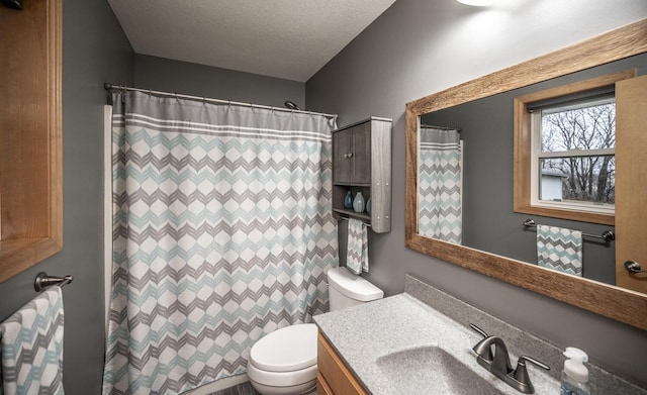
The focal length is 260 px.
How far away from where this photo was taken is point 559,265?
0.82m

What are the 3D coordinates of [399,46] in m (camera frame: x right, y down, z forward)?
(0.42, -0.84, 1.46)

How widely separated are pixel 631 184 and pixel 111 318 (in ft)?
7.73

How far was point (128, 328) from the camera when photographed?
5.14ft

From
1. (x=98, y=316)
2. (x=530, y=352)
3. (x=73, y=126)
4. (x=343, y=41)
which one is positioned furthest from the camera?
(x=343, y=41)

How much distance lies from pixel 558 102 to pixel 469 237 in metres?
0.56

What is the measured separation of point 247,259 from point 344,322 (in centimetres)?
98

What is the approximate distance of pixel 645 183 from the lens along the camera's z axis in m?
0.66

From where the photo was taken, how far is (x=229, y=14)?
163 cm

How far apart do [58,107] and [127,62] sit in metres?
1.34

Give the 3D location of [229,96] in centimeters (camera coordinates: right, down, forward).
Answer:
(-87, -94, 244)

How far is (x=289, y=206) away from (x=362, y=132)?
79 cm

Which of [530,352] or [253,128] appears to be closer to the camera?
[530,352]

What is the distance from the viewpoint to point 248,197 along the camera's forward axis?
6.09 feet

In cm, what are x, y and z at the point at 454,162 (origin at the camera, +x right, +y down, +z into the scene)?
(59, -16, 119)

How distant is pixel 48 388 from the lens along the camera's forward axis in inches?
30.1

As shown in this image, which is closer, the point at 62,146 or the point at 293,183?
the point at 62,146

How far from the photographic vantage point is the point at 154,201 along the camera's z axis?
159cm

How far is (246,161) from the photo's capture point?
1.84 meters

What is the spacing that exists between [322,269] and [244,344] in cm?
78

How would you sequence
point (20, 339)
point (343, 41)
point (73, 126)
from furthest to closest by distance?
point (343, 41) > point (73, 126) > point (20, 339)

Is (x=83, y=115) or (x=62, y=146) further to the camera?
(x=83, y=115)

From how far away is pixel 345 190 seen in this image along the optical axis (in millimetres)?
1987
